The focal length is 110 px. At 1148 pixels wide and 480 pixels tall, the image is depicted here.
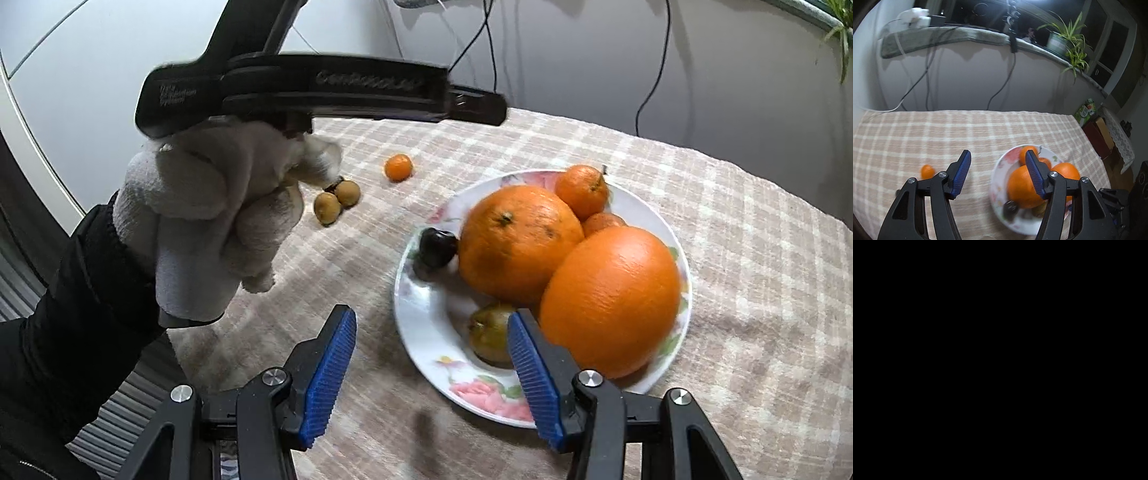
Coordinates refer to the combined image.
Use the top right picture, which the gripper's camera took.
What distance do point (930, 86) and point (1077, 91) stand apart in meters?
0.773

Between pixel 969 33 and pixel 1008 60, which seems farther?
pixel 1008 60

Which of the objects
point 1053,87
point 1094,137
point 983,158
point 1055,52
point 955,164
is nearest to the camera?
point 955,164

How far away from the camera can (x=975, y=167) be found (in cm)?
19.5

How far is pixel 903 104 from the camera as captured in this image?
1.112 feet

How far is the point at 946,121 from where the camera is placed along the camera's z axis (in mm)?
245

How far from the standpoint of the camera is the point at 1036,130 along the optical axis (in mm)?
315

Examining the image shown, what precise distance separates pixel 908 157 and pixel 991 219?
0.611 feet

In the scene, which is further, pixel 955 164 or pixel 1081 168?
pixel 1081 168

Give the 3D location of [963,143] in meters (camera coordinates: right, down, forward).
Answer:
(-0.070, 0.043, 0.222)

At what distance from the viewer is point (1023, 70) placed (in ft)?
1.306

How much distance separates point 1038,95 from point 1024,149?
400mm

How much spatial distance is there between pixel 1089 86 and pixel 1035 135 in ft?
2.091

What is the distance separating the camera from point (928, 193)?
0.197 feet

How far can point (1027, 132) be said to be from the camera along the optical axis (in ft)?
0.974

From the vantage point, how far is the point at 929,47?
23.5cm

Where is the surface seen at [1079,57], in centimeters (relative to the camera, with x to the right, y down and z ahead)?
(29.4, -23.8, 28.2)
